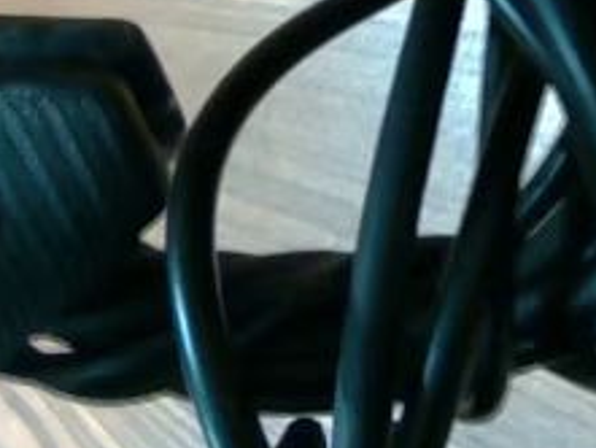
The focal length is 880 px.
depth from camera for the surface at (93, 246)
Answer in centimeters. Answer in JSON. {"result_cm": 8.5}
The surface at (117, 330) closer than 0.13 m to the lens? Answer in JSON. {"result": true}
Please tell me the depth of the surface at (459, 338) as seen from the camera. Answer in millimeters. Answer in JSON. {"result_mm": 87}
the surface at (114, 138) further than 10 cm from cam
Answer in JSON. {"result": false}
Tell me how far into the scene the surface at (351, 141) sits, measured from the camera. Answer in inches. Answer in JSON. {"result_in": 12.2}
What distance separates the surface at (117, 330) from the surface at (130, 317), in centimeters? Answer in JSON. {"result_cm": 0.2}
